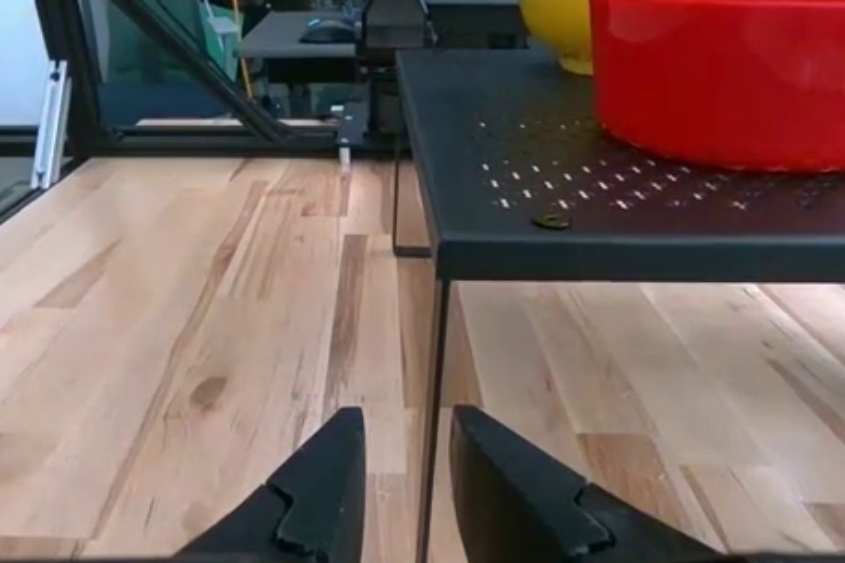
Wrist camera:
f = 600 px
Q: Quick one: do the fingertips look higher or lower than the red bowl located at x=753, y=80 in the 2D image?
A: lower
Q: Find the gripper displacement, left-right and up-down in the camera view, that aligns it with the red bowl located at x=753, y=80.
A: 0.11 metres right, then 0.06 metres up
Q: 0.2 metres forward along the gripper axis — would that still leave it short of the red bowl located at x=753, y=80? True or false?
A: false
